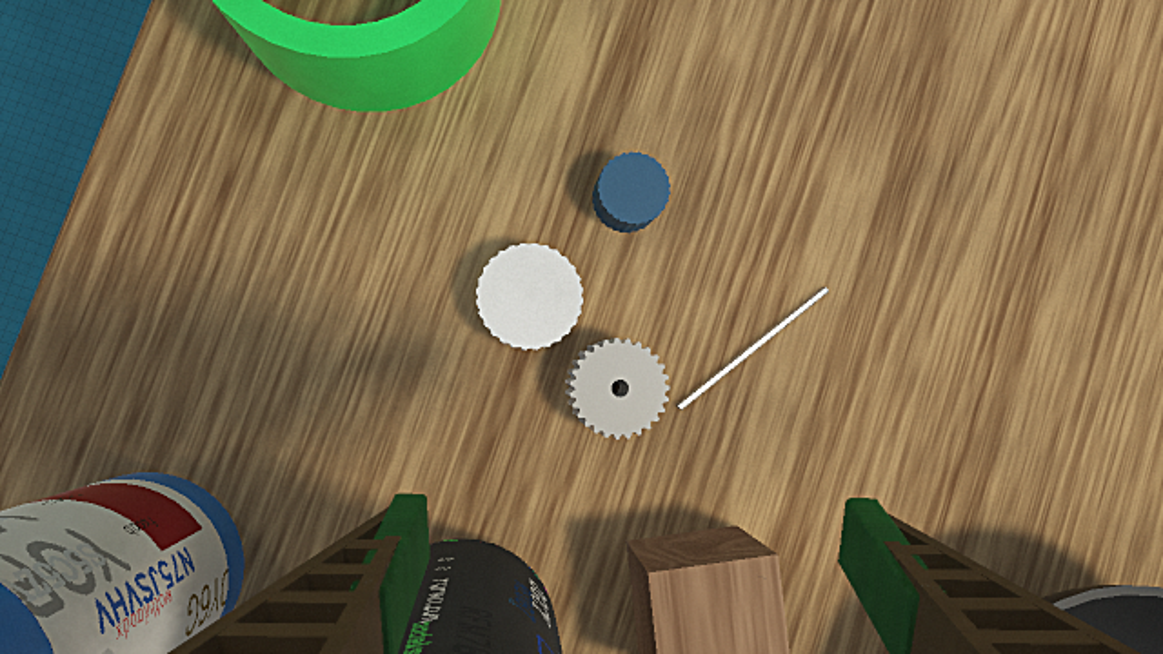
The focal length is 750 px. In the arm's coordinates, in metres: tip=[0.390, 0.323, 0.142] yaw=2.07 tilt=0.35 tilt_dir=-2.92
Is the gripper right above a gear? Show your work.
Gear: pixel (633, 389)
Going straight down, the gripper lands at: (568, 443)
Offset right in the image ≈ 0.020 m
Offset up in the image ≈ 0.020 m
Image right, in the arm's axes = (cos(yaw), sin(yaw)) = (cos(2.07), sin(2.07)) = (-0.479, 0.878)
Image up, in the arm's axes = (-sin(yaw), cos(yaw)) = (-0.878, -0.479)
Move = offset right × image right + offset up × image up = 0.020 × (-0.479, 0.878) + 0.020 × (-0.878, -0.479) = (-0.027, 0.008) m
New position = tip + move = (0.390, 0.323) + (-0.027, 0.008) = (0.363, 0.331) m
Length of the move = √((-0.027)² + 0.008²) = 0.028 m
Lined up (within 0.02 m)? 0.028 ≥ 0.02, so no
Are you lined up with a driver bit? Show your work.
Driver bit: pixel (751, 347)
Going straight down, the gripper lands at: (568, 443)
Offset right in the image ≈ 0.067 m
Offset up in the image ≈ 0.034 m
Image right, in the arm's axes = (cos(yaw), sin(yaw)) = (cos(2.07), sin(2.07)) = (-0.479, 0.878)
Image up, in the arm's axes = (-sin(yaw), cos(yaw)) = (-0.878, -0.479)
Move = offset right × image right + offset up × image up = 0.067 × (-0.479, 0.878) + 0.034 × (-0.878, -0.479) = (-0.062, 0.043) m
New position = tip + move = (0.390, 0.323) + (-0.062, 0.043) = (0.328, 0.366) m
Length of the move = √((-0.062)² + 0.043²) = 0.075 m
Lined up (within 0.02 m)? 0.075 ≥ 0.02, so no
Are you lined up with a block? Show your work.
Block: pixel (707, 594)
Going straight down, the gripper lands at: (568, 443)
Offset right in the image ≈ 0.040 m
Offset up in the image ≈ -0.042 m
Image right, in the arm's axes = (cos(yaw), sin(yaw)) = (cos(2.07), sin(2.07)) = (-0.479, 0.878)
Image up, in the arm's axes = (-sin(yaw), cos(yaw)) = (-0.878, -0.479)
Move = offset right × image right + offset up × image up = 0.040 × (-0.479, 0.878) + (-0.042) × (-0.878, -0.479) = (0.018, 0.055) m
New position = tip + move = (0.390, 0.323) + (0.018, 0.055) = (0.408, 0.378) m
Length of the move = √(0.018² + 0.055²) = 0.058 m
Lined up (within 0.02 m)? 0.058 ≥ 0.02, so no
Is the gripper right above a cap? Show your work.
Cap: pixel (529, 297)
Going straight down, the gripper lands at: (568, 443)
Offset right in the image ≈ -0.015 m
Offset up in the image ≈ 0.050 m
Image right, in the arm's axes = (cos(yaw), sin(yaw)) = (cos(2.07), sin(2.07)) = (-0.479, 0.878)
Image up, in the arm's axes = (-sin(yaw), cos(yaw)) = (-0.878, -0.479)
Move = offset right × image right + offset up × image up = -0.015 × (-0.479, 0.878) + 0.050 × (-0.878, -0.479) = (-0.037, -0.037) m
New position = tip + move = (0.390, 0.323) + (-0.037, -0.037) = (0.353, 0.286) m
Length of the move = √((-0.037)² + (-0.037)²) = 0.052 m
Lined up (within 0.02 m)? 0.052 ≥ 0.02, so no
